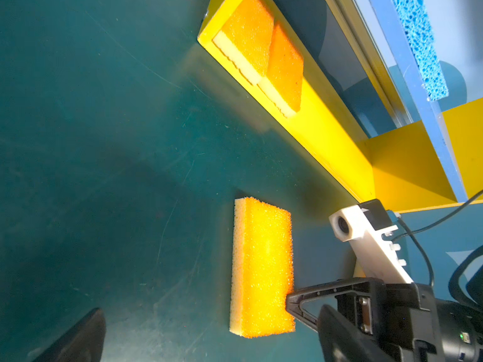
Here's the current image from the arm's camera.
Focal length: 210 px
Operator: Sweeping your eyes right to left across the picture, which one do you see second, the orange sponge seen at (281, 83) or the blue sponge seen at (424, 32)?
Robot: The orange sponge.
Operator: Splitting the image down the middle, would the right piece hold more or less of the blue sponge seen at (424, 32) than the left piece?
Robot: More.
